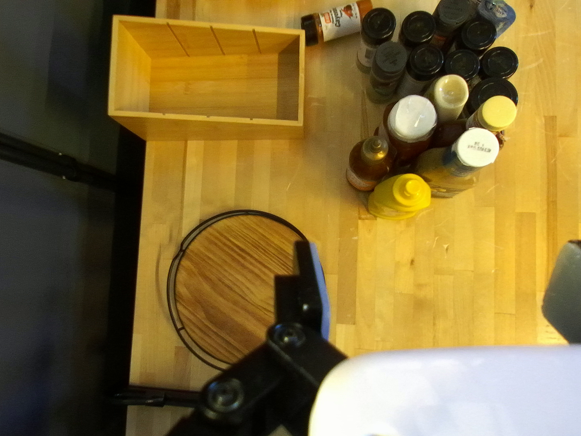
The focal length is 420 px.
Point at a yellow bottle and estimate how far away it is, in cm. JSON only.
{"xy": [400, 195], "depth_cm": 51.7}
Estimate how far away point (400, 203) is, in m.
0.517
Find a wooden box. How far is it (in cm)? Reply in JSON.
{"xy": [206, 80], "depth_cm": 70.1}
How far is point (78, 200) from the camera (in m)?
0.798
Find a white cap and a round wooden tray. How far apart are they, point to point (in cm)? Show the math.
White cap: pixel (411, 121), depth ≈ 51.1 cm
Round wooden tray: pixel (236, 252), depth ≈ 65.4 cm
Offset across the image ≈ 27.5 cm
Depth offset = 65.4 - 51.1 = 14.3 cm
Distance = √(offset across the image² + depth offset²) = √(27.5² + 14.3²) = 31.0 cm
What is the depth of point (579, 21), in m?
0.633
